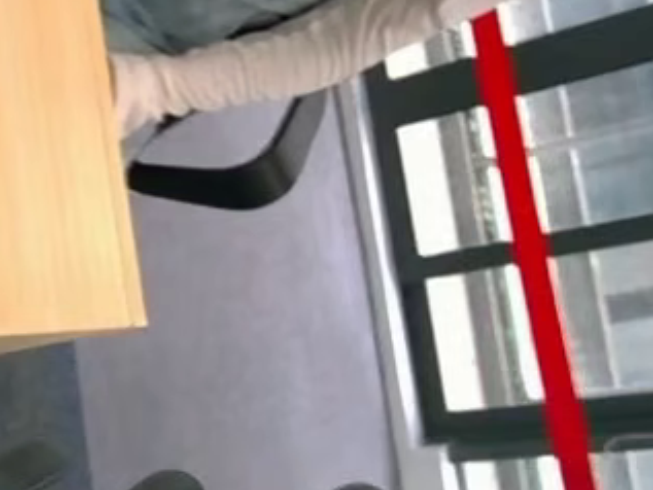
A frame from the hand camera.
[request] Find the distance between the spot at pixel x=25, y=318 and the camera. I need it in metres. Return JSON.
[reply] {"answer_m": 0.449}
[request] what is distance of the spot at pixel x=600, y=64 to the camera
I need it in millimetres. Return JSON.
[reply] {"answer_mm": 2602}
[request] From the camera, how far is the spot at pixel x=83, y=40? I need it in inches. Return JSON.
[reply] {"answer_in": 21.7}
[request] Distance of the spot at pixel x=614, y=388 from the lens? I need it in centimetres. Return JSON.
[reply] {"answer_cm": 259.2}
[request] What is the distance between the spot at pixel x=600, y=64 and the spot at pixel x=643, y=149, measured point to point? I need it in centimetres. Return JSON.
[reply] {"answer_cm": 25.7}
